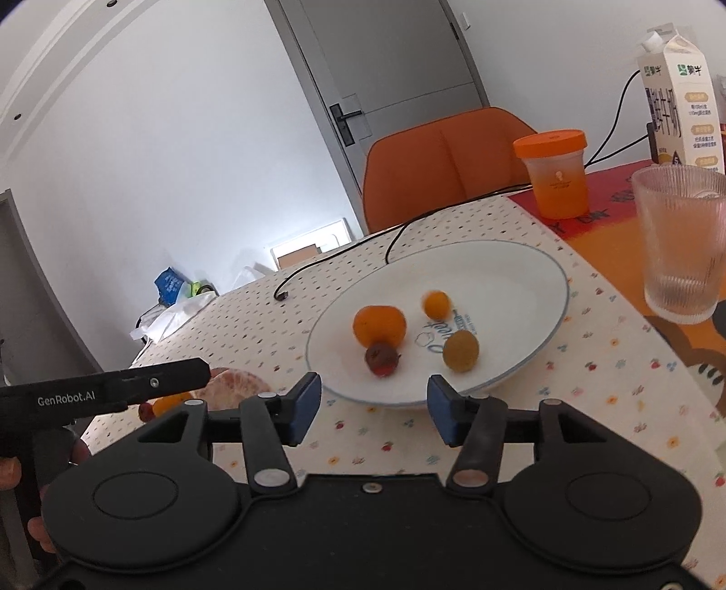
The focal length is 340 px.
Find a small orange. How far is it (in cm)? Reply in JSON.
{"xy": [376, 322], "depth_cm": 26.3}
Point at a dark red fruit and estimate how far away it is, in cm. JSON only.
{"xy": [381, 357], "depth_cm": 24.4}
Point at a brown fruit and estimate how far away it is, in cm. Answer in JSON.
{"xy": [462, 347], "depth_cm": 21.7}
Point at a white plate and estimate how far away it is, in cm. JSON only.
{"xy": [507, 292], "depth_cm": 27.0}
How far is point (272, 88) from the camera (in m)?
1.485
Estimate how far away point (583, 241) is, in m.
0.322
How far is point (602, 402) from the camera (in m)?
0.159
